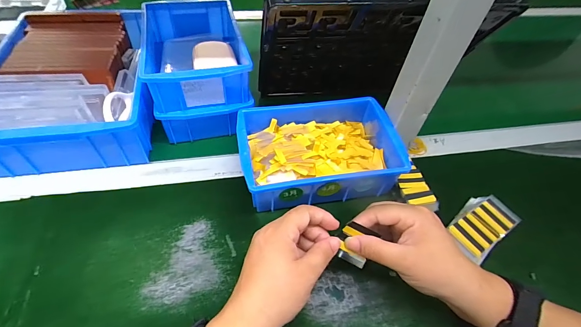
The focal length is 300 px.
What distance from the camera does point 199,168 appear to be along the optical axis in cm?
41.6

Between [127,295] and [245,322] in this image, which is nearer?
[245,322]

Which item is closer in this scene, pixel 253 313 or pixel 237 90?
pixel 253 313

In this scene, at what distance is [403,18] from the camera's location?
34.9 centimetres

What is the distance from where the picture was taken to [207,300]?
310 millimetres

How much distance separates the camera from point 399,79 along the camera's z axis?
37.5cm

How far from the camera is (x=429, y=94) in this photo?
0.362m

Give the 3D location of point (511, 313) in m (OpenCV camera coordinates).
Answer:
(0.179, 0.121, 0.245)

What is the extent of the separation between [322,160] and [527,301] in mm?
238

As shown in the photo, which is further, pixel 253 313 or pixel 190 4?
pixel 190 4

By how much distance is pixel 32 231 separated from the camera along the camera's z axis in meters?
0.342

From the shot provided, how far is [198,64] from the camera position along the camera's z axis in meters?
0.417

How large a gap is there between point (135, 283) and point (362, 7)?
374 millimetres

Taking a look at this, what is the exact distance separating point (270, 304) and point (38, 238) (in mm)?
290

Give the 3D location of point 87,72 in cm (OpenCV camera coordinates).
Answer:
(-28.2, -12.7, 42.2)

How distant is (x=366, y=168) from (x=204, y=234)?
21.6 cm

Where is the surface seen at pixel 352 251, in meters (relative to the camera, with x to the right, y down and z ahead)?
(0.057, 0.082, 0.283)

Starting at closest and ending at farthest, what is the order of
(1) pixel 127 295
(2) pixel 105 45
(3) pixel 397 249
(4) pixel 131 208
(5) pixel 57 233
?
(3) pixel 397 249 < (1) pixel 127 295 < (5) pixel 57 233 < (4) pixel 131 208 < (2) pixel 105 45

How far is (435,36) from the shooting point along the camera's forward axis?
30.6cm

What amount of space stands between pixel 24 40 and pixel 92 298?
399 mm

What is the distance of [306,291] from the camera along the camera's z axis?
238 millimetres

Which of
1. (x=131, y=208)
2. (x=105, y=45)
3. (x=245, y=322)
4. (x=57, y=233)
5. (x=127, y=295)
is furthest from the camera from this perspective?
(x=105, y=45)

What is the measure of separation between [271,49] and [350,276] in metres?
0.282
